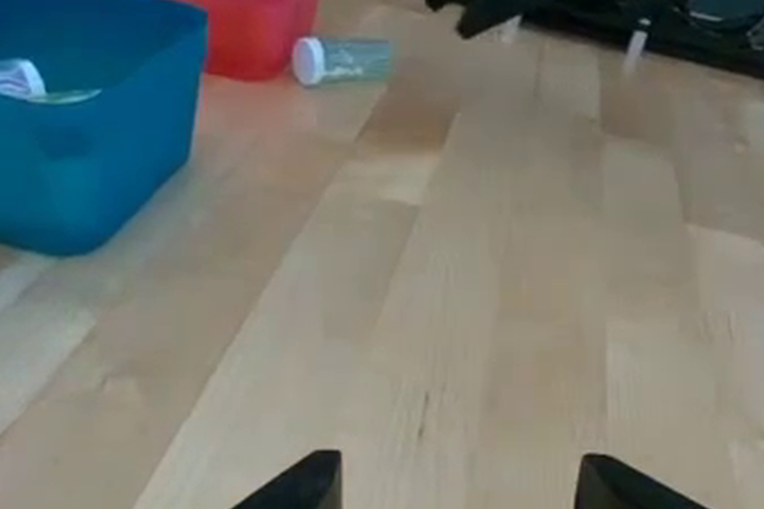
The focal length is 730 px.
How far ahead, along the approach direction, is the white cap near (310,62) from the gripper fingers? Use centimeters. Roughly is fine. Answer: about 38 cm
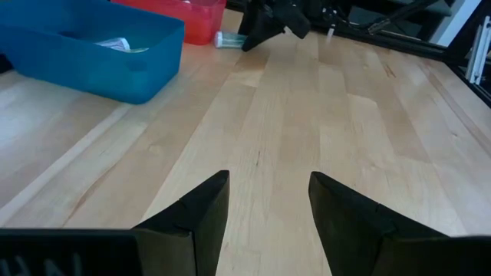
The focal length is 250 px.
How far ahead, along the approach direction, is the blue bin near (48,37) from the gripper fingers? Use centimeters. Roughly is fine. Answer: about 17 cm
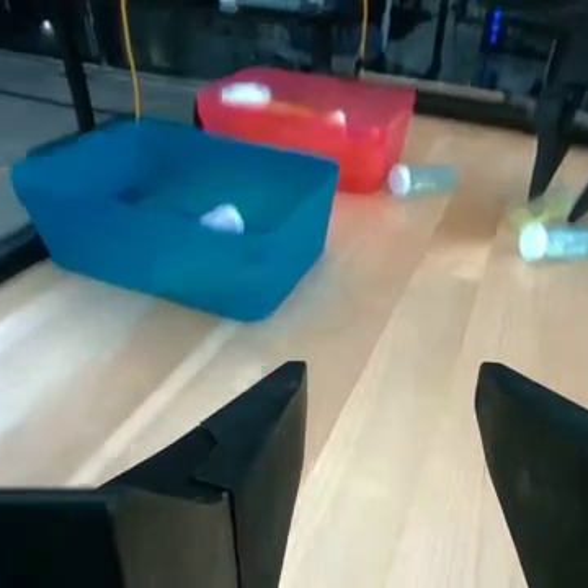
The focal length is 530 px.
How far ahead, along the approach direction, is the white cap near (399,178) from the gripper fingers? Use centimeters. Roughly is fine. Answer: about 39 cm
